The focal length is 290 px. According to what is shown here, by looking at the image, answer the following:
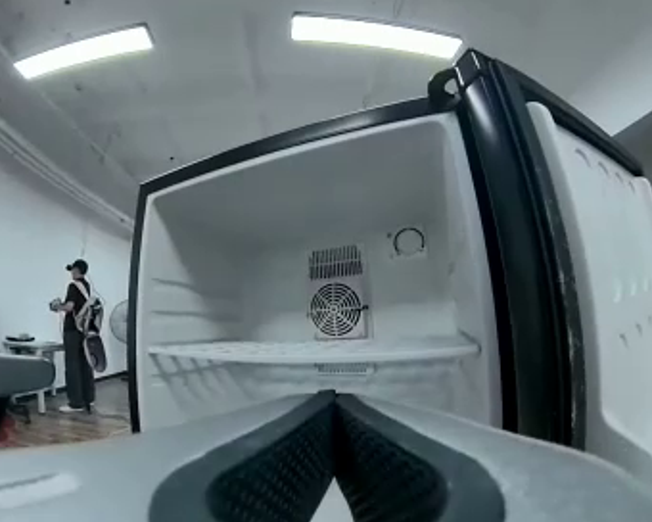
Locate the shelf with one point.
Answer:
(309, 346)

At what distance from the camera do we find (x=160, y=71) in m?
2.184

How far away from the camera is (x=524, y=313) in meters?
0.150

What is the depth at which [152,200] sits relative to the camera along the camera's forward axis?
0.337 meters

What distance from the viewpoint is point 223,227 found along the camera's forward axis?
0.420 m

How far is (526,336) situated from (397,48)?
212.2cm

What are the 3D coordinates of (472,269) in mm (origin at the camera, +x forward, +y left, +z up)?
(198, -108, -7)

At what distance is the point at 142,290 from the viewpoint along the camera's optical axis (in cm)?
31.7

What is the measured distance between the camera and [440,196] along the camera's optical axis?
0.301 metres

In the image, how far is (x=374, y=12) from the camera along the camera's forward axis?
1789mm

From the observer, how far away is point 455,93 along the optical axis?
0.209m

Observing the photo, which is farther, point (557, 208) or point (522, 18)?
point (522, 18)

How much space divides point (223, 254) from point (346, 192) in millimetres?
233

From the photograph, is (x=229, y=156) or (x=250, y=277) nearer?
(x=229, y=156)

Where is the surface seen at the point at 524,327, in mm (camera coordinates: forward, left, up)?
(150, -118, -40)

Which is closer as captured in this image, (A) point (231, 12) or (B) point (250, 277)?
(B) point (250, 277)

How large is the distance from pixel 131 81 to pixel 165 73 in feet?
1.240

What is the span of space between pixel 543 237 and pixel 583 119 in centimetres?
19.2
